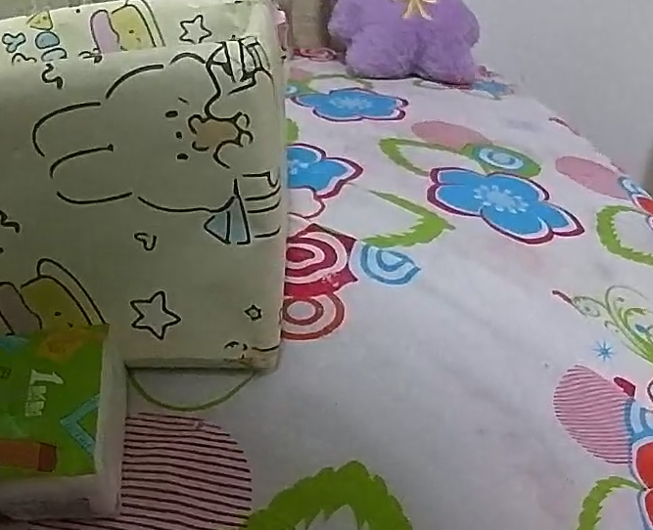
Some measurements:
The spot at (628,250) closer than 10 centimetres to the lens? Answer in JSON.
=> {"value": false}
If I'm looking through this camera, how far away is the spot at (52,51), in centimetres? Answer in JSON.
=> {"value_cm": 25.5}
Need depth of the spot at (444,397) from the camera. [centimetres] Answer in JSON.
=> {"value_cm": 17.7}
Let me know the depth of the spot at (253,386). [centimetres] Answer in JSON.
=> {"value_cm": 17.5}
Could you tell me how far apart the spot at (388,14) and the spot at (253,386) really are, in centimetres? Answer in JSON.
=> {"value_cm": 42.4}
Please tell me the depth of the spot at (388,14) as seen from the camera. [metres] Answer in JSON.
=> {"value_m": 0.500}
